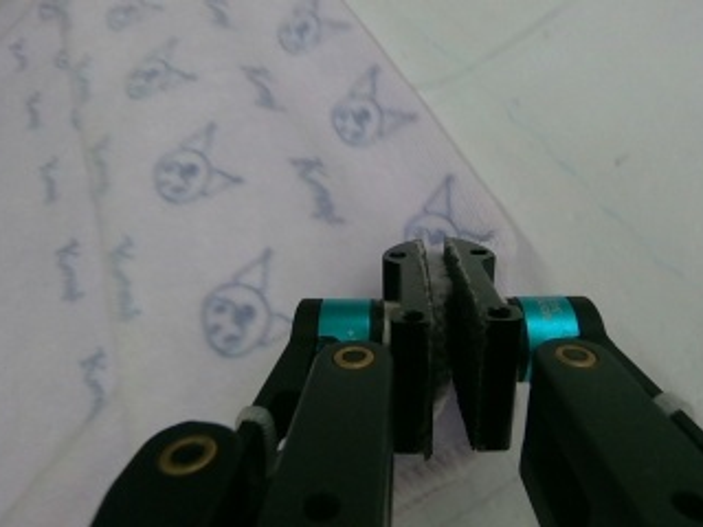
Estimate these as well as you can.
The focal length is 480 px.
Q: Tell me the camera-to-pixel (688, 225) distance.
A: 116 millimetres
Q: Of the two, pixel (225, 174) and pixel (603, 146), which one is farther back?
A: pixel (225, 174)
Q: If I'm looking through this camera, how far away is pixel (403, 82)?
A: 170 millimetres
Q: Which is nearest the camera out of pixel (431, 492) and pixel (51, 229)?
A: pixel (431, 492)
